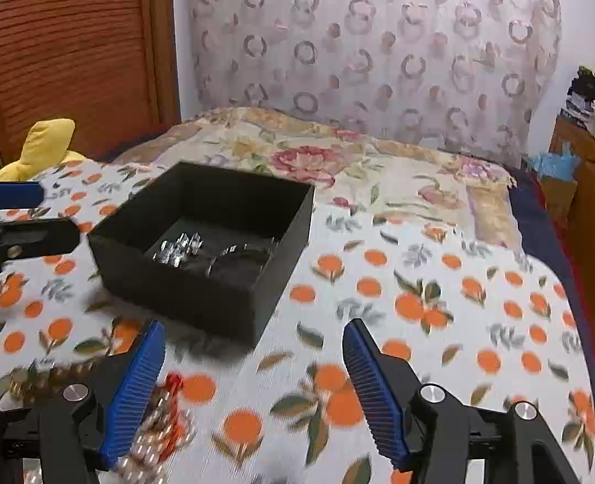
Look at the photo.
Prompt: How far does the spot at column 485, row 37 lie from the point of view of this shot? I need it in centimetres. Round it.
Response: 145 centimetres

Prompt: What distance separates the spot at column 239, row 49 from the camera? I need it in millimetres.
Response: 1898 millimetres

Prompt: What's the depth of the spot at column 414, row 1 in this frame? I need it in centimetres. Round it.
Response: 148 centimetres

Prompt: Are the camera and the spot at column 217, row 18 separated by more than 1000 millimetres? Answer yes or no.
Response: Yes

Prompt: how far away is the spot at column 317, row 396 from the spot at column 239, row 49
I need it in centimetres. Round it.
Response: 219 centimetres

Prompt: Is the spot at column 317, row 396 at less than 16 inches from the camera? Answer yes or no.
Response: Yes

